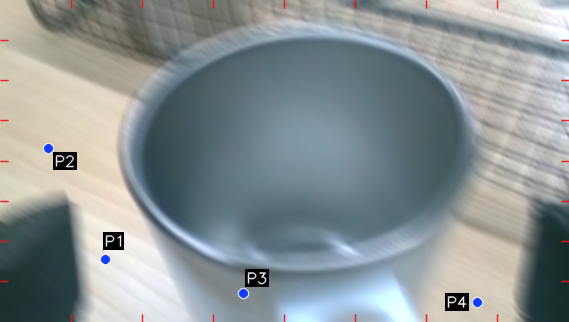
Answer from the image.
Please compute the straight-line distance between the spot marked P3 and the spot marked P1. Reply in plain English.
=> Between the spot marked P3 and the spot marked P1, the distance is 13.8 centimeters.
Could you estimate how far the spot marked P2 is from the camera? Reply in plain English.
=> Along the camera's viewing axis, the spot marked P2 is 27.3 centimeters out.
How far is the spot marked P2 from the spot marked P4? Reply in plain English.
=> Between the spot marked P2 and the spot marked P4, the distance is 23.3 centimeters.
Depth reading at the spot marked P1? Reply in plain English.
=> Along the camera's viewing axis, the spot marked P1 is 22.0 centimeters out.
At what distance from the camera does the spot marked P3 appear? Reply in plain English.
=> The distance from the camera to the spot marked P3 is 10.4 centimeters.
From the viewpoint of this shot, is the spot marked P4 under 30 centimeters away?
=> Yes.
